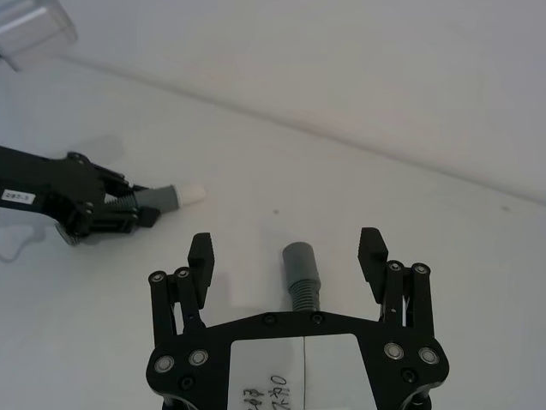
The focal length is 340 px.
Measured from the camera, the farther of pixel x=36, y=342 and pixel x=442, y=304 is pixel x=442, y=304.
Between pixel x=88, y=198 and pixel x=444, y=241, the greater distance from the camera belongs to pixel x=444, y=241.
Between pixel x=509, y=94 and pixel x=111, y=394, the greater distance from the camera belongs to pixel x=509, y=94.
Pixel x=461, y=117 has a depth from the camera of 0.370 m.
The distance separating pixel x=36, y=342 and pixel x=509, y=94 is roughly 0.470 m.
